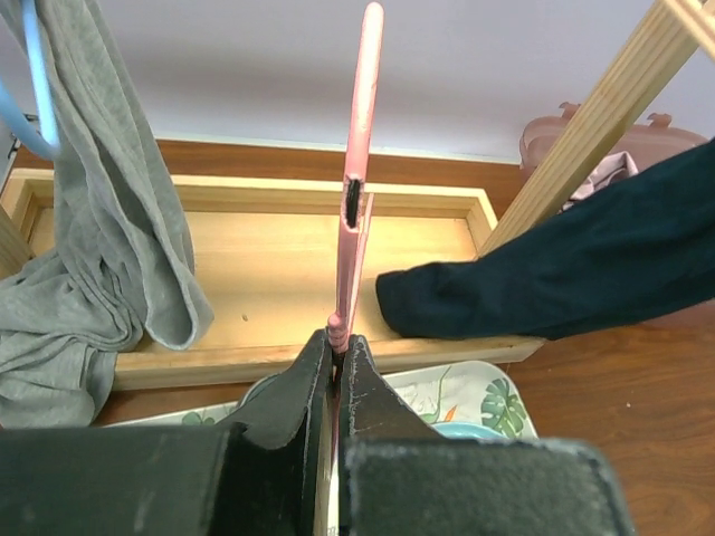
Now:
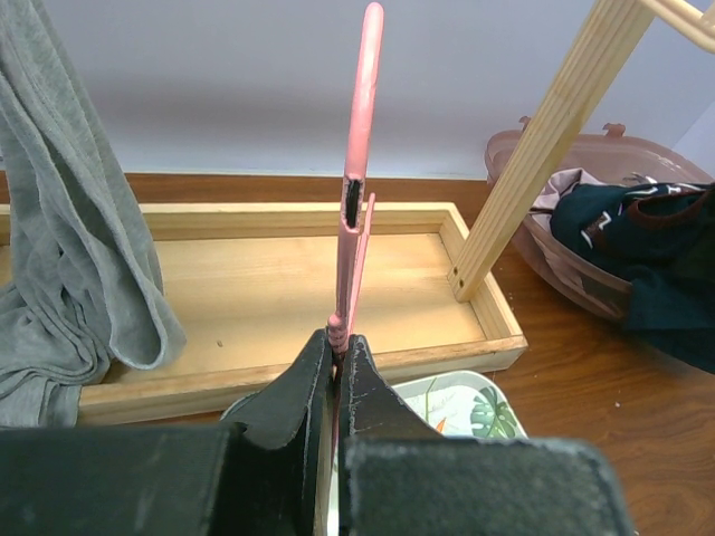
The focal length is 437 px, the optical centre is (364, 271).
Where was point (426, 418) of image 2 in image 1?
[437, 405]
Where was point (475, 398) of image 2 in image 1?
[487, 388]
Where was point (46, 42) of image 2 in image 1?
[97, 42]
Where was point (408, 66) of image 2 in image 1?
[449, 43]
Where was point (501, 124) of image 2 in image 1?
[540, 107]
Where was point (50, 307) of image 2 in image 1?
[90, 277]
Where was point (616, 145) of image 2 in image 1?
[659, 137]
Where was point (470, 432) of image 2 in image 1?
[480, 421]
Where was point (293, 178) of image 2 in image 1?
[323, 152]
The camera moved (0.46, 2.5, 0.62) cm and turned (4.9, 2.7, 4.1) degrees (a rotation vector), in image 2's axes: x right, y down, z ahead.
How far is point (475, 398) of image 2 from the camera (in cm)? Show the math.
In image 1: (487, 388)
Lens distortion: small
With the camera's turn undone = (487, 388) rotated by (-4.9, -2.7, -4.1) degrees = (477, 419)
Parallax in y = 419 - 398 = 21 px
Pixels from centre = 419 - 271 = 148 px
Depth = (focal length × move down - pixels from centre × move ahead) / parallax = (437 × 2.5 - 148 × 0.62) / 21 = (1092.5 - 91.76) / 21 = 1000.74 / 21 = 47.7 cm
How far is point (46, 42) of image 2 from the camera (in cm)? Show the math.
In image 1: (97, 42)
Lens distortion: small
With the camera's turn undone = (97, 42) rotated by (-4.9, -2.7, -4.1) degrees = (65, 101)
Parallax in y = 101 - 42 = 59 px
Pixels from centre = 101 - 271 = -170 px
Depth = (focal length × move down - pixels from centre × move ahead) / parallax = (437 × 2.5 - (-170) × 0.62) / 59 = (1092.5 - (-105.4)) / 59 = 1197.9 / 59 = 20.3 cm
